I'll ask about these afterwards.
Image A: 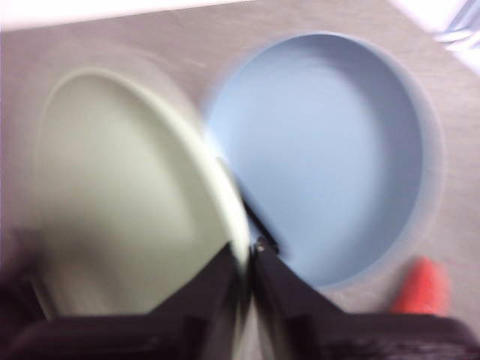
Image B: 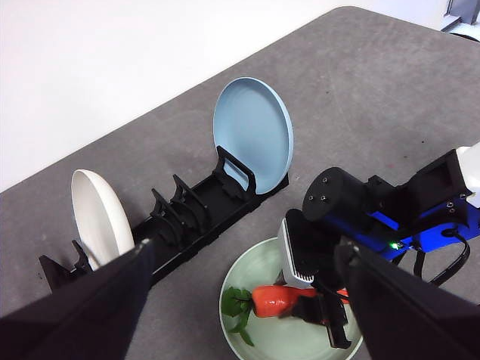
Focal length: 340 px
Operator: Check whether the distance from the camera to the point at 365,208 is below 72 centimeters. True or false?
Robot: True.
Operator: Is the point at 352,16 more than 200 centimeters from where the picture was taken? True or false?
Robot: False.
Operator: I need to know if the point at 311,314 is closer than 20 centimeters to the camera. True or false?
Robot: False.
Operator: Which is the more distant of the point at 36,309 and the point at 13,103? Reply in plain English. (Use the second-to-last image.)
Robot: Checking the point at 36,309 against the point at 13,103, the farther from the camera turns out to be the point at 13,103.
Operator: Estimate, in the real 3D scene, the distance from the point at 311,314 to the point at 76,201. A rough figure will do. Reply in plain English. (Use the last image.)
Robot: A straight line from the point at 311,314 to the point at 76,201 would be 39 centimeters long.
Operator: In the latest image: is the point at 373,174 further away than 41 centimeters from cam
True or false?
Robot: True.
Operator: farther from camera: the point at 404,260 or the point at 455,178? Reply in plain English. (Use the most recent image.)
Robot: Of the point at 404,260 and the point at 455,178, the one farther from the camera is the point at 404,260.
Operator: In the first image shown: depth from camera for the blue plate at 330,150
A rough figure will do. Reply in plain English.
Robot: The depth of the blue plate at 330,150 is 27 centimeters.
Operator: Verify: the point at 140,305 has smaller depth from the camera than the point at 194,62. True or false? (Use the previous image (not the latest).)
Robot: True.
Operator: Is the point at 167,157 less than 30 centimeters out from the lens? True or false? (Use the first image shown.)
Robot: True.
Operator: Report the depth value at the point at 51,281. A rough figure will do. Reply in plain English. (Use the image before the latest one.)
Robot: The photo places the point at 51,281 at a depth of 20 centimeters.
